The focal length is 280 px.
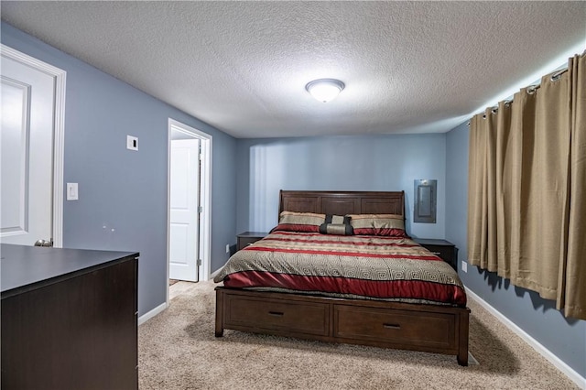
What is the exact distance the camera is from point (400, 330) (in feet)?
6.86

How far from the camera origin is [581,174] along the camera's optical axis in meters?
1.70

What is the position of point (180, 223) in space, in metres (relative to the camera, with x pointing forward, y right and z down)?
(3.94, -1.60, 0.41)

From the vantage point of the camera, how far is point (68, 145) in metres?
1.97

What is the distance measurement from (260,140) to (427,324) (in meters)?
3.74

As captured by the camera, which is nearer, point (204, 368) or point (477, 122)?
point (204, 368)

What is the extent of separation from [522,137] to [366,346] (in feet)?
7.02

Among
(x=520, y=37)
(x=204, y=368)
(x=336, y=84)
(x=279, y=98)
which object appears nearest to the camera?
(x=520, y=37)

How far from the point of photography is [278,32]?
1649 millimetres

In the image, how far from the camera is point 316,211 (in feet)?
14.9

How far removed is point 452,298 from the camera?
204 cm

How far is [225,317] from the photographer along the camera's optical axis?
2.38 meters

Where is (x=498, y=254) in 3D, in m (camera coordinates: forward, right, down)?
(2.59, 1.93, 0.56)

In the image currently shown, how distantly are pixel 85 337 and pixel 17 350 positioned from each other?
229 millimetres

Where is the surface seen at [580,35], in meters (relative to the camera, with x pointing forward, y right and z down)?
(1.64, 1.71, -0.95)

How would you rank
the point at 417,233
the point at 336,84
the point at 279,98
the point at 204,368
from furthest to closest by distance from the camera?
the point at 417,233 > the point at 279,98 > the point at 336,84 > the point at 204,368

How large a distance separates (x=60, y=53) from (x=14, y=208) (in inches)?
43.0

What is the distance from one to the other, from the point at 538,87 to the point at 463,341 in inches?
79.0

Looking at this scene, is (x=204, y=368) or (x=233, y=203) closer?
(x=204, y=368)

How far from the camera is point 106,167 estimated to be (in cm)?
228

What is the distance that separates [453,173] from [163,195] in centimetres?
380

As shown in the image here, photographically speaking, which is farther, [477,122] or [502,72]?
[477,122]

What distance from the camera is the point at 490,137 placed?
2.74 meters
